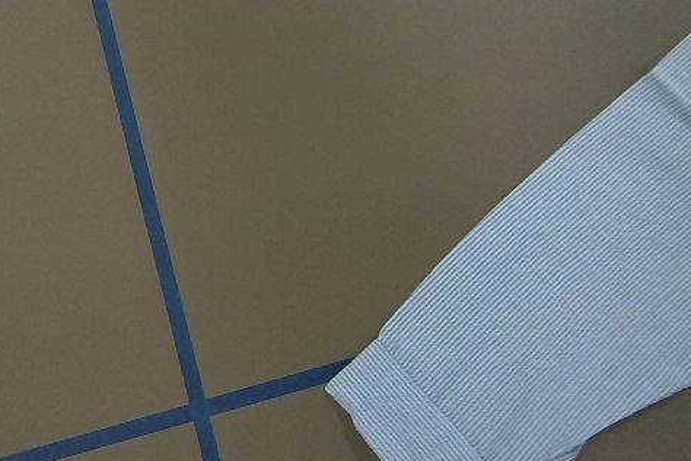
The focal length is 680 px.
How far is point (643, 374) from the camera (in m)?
0.394
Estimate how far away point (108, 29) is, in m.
0.446
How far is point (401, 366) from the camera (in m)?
0.400
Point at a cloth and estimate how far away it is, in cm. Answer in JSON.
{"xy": [567, 314], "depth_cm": 40.3}
